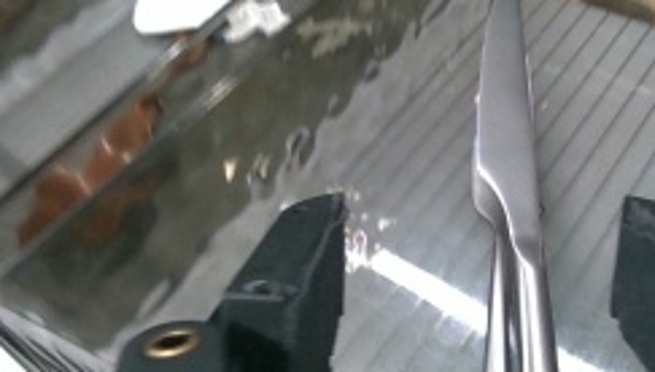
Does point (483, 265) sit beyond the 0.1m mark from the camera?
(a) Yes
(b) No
(a)
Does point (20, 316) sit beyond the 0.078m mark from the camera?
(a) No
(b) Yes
(b)
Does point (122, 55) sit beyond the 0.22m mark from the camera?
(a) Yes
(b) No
(a)
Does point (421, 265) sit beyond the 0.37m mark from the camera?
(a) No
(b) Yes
(a)
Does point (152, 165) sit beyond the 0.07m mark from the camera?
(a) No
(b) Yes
(b)
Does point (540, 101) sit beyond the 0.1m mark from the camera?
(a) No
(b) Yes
(b)
